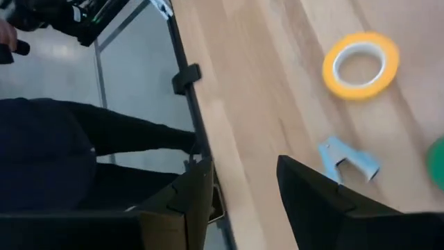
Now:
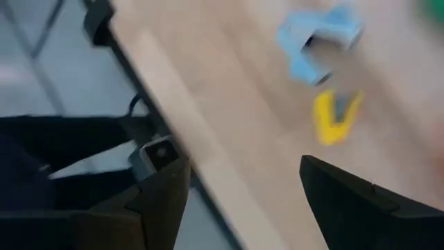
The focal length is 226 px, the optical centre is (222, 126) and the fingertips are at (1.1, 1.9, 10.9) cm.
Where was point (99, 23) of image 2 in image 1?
[185, 82]
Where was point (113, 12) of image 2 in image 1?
[199, 77]
